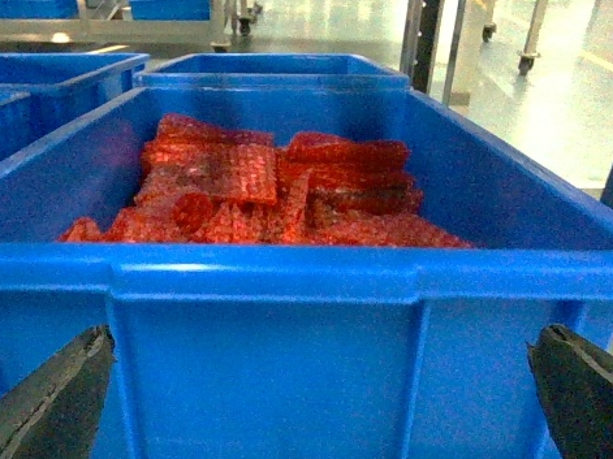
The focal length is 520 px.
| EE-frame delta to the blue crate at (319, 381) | Right: 1 cm / down: 11 cm / forward: 9 cm |
